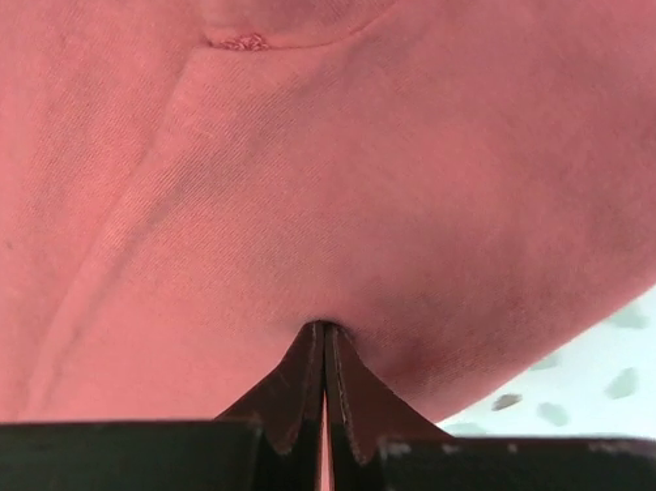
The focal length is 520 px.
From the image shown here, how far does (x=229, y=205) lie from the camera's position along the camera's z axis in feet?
0.427

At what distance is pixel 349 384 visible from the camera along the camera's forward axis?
96 mm

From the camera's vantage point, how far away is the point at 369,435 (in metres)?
0.072

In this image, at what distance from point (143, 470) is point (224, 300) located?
0.114m

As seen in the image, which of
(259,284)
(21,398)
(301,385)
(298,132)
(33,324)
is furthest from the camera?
(21,398)

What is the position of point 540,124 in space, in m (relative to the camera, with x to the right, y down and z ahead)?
(0.045, -0.026, 0.110)

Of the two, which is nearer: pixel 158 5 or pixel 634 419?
pixel 158 5

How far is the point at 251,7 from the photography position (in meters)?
0.108

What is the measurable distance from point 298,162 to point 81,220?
0.066m

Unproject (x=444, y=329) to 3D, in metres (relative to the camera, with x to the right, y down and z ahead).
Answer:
(0.031, 0.023, 0.137)

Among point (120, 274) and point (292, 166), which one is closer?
point (292, 166)

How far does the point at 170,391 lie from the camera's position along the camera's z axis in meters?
0.170

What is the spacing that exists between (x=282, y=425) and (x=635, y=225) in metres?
0.090

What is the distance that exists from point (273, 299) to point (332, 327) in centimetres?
1.8

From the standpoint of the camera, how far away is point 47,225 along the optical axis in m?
0.145

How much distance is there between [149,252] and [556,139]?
105mm

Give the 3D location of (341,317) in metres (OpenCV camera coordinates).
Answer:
(0.004, 0.020, 0.142)

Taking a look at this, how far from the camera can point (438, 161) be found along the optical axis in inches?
4.62

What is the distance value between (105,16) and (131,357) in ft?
0.330

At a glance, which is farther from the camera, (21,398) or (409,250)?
(21,398)

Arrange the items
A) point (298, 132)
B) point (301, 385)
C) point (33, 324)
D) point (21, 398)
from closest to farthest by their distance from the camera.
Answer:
1. point (301, 385)
2. point (298, 132)
3. point (33, 324)
4. point (21, 398)

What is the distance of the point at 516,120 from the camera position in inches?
4.35

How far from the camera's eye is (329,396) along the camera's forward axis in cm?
9.7
